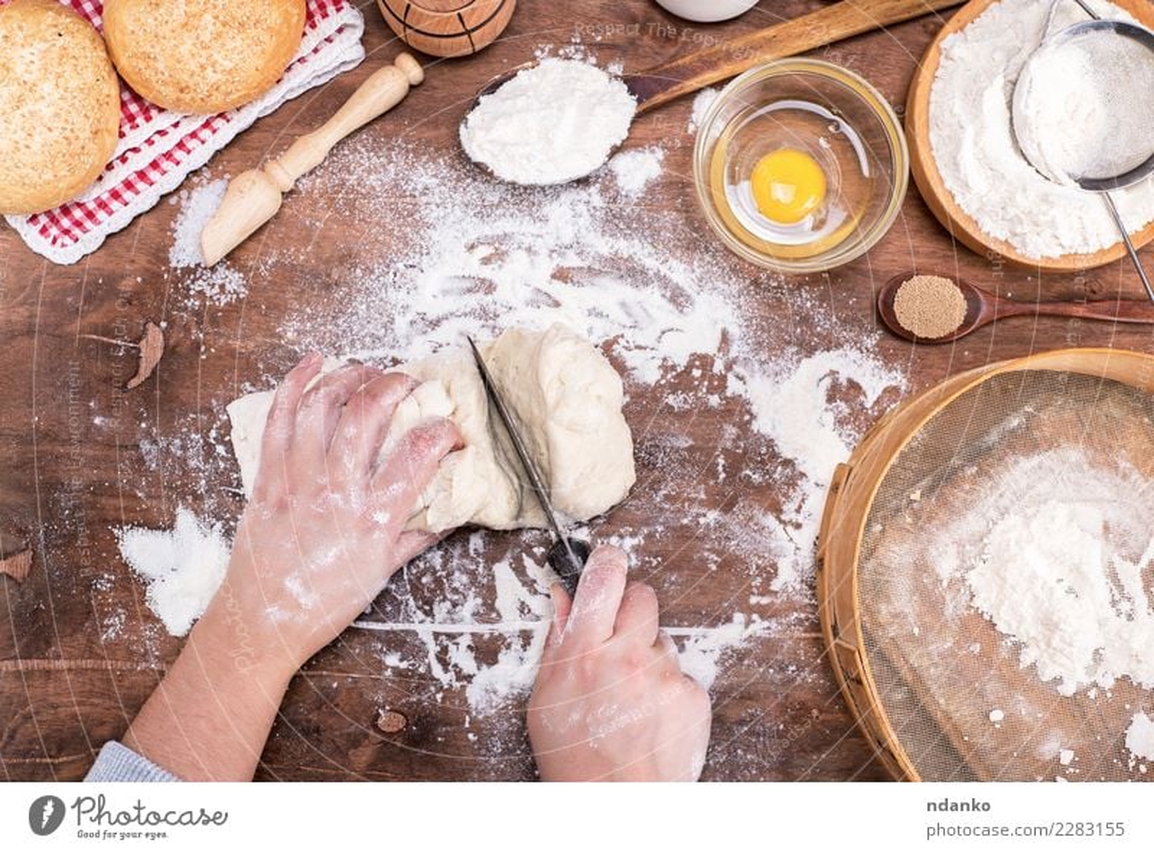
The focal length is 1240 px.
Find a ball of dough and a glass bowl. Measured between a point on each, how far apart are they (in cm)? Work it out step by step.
Ball of dough: pixel (485, 464), depth ≈ 78.0 cm
Glass bowl: pixel (822, 143), depth ≈ 82.8 cm
Offset across the image ≈ 30.8 cm
Depth offset = 82.8 − 78.0 = 4.8 cm
Straight-line distance = √(offset across the image² + depth offset²) = √(30.8² + 4.8²) = 31.2 cm
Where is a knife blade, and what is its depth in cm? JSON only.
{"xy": [564, 543], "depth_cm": 79.4}
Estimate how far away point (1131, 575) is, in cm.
79.4
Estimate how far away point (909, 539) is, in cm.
79.3
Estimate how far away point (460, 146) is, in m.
0.82
